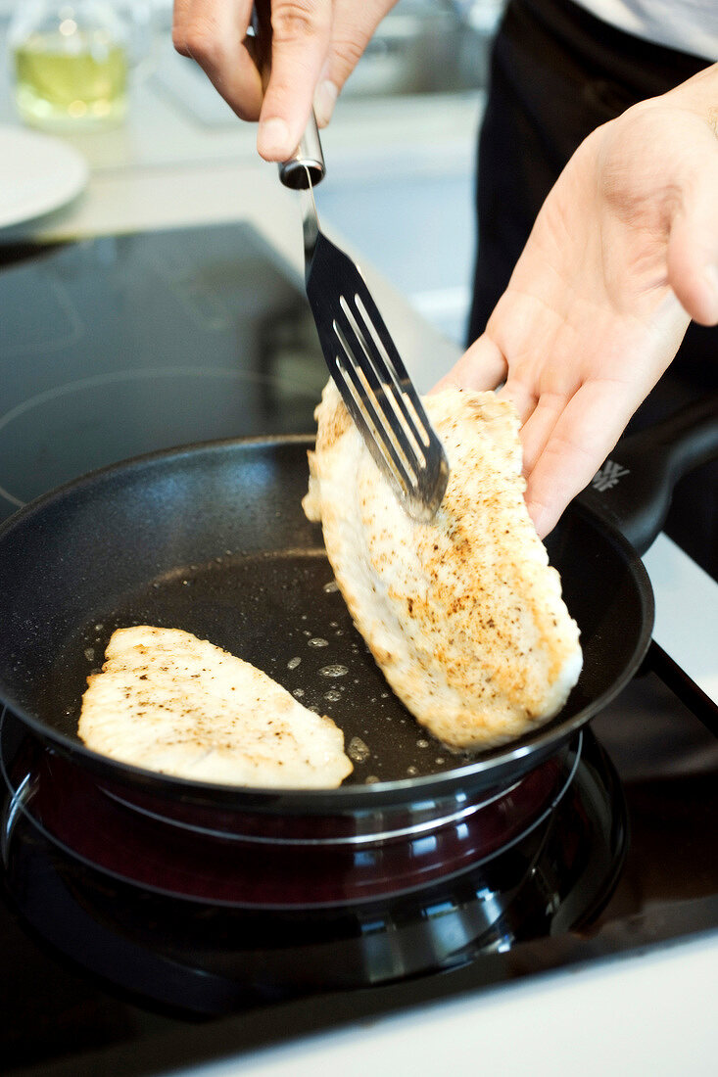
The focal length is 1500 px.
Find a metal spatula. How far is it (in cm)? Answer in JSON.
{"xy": [370, 373], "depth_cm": 64.3}
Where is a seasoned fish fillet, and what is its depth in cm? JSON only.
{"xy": [449, 577], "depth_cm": 61.3}
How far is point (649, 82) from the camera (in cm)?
82.3
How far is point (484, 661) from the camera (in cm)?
59.8
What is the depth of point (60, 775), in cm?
58.2
